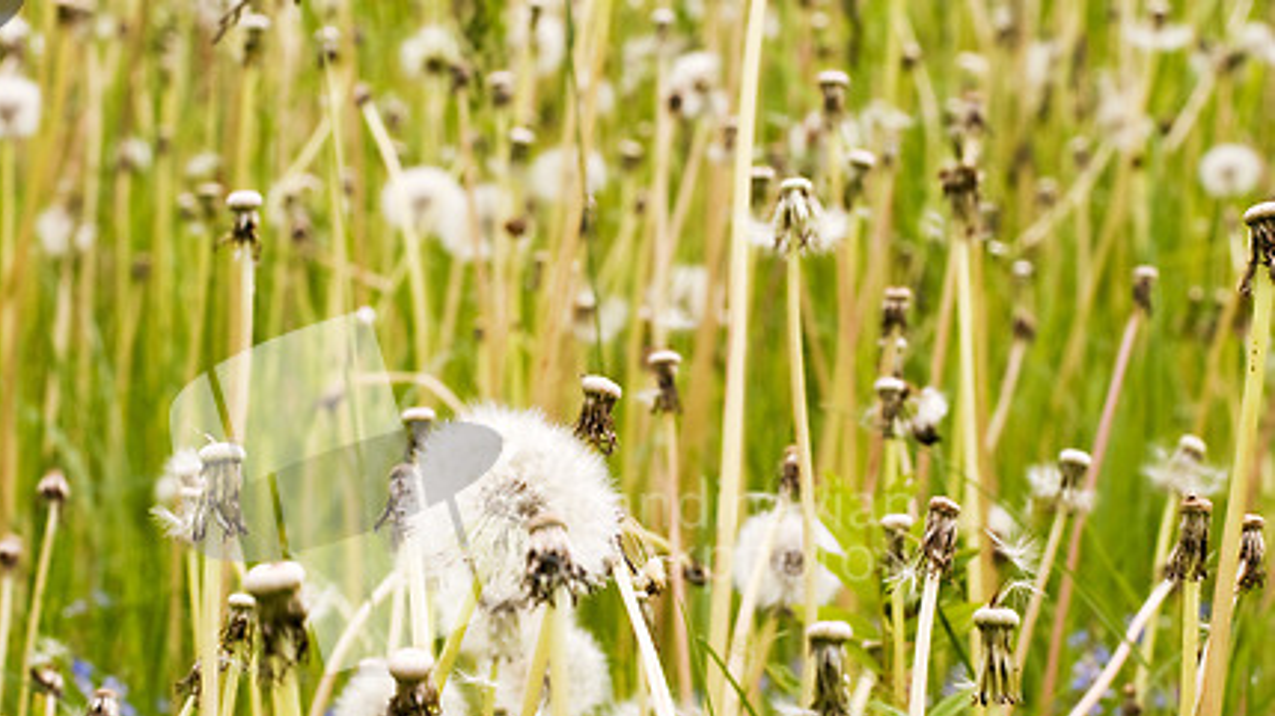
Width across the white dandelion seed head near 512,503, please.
About 0.048 meters
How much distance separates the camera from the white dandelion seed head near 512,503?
About 0.658 meters
